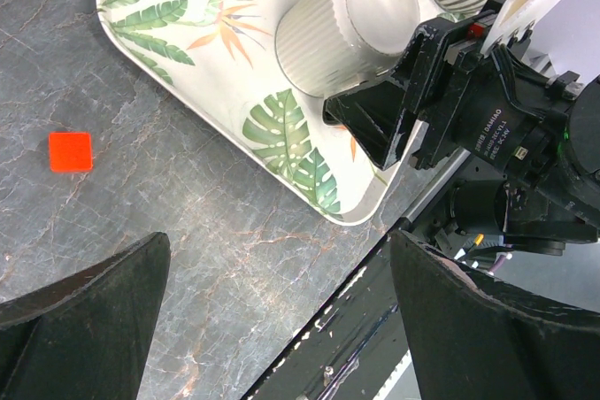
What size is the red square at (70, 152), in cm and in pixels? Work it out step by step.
Actual size ≈ 2.7 cm
Opposite edges: (70, 132), (70, 173)
Apparent size = 173 - 132 = 41 px
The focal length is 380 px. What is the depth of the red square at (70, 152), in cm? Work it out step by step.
Depth = focal length * actual size / apparent size = 380 * 2.7 / 41 = 25.0 cm
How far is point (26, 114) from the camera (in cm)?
26.4
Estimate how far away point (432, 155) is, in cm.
24.7
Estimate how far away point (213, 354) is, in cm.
32.3
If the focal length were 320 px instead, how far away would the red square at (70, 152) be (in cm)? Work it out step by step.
Depth = focal length * actual size / apparent size = 320 * 2.7 / 41 = 21.1 cm
